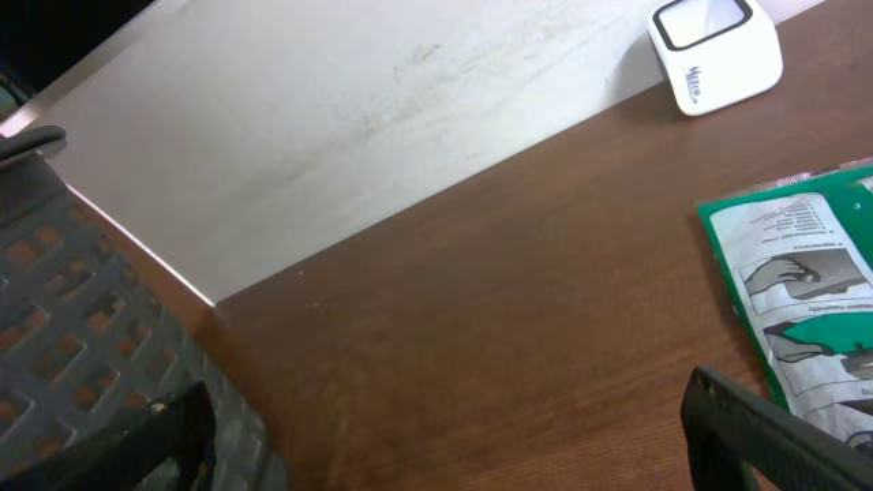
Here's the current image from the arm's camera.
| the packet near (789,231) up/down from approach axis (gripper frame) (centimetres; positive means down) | 4 |
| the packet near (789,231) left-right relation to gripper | right |
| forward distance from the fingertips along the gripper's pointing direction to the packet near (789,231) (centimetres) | 17 |
